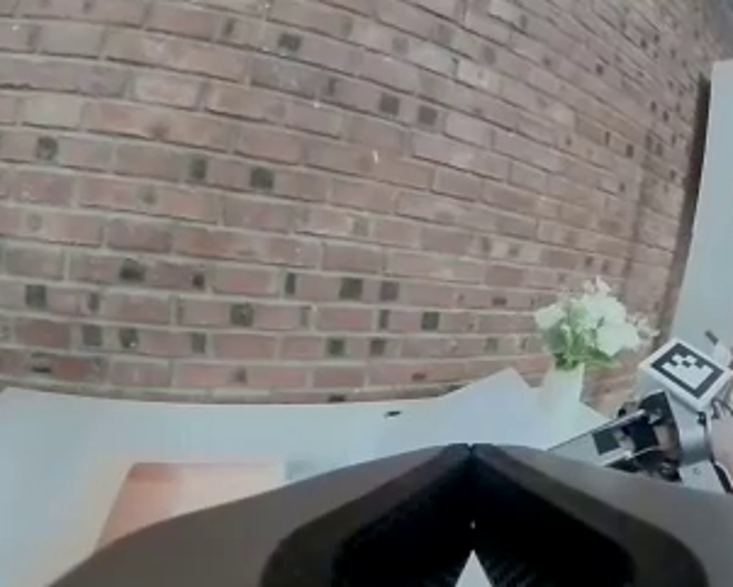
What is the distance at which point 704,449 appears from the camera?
0.18 metres

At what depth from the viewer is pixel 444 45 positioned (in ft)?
2.10

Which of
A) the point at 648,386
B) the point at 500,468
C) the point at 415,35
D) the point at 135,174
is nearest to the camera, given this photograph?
the point at 500,468

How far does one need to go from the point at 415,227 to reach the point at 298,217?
22.5cm

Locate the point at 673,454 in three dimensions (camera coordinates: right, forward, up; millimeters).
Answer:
(208, 191, -122)

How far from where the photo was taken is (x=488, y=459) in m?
0.10

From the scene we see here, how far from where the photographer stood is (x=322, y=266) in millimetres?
692

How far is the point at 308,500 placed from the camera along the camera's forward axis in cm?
8.3

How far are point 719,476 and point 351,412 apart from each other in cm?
62.3

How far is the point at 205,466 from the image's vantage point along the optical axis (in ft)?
1.49

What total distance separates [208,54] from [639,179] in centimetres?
114.7

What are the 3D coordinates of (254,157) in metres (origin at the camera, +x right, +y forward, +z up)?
(-0.195, 0.611, 0.225)

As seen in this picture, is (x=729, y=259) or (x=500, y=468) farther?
(x=729, y=259)

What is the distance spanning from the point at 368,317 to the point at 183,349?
1.127 ft

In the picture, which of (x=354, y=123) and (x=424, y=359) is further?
(x=424, y=359)

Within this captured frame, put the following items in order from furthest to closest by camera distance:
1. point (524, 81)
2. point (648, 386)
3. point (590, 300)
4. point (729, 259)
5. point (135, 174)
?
1. point (729, 259)
2. point (524, 81)
3. point (135, 174)
4. point (590, 300)
5. point (648, 386)

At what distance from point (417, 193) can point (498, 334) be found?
1.305 feet

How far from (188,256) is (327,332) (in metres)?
0.28

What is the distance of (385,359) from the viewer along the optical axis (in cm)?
77.3

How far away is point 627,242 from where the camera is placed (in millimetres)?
922

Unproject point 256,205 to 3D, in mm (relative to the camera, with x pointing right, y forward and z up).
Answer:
(-190, 633, 146)

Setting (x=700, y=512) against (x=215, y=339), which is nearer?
(x=700, y=512)

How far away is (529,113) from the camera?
728 millimetres
